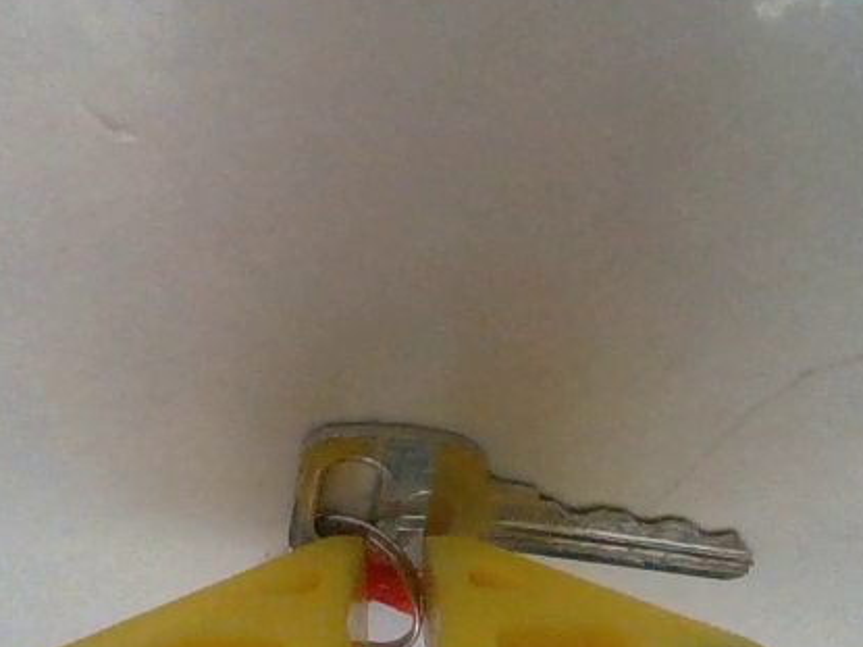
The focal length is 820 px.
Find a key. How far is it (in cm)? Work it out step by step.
Position in the image: (412, 479)
Edges: (299, 478), (740, 538)
Size in the image = √((740 − 299)² + (538 − 478)²) = 445 px
Actual size ≈ 5.0 cm
Distance from the camera = focal length × actual size / size in the image = 820 × 5.0 / 445 = 9.2 cm
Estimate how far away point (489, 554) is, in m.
0.083
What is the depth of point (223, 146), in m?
0.063
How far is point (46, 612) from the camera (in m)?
0.114
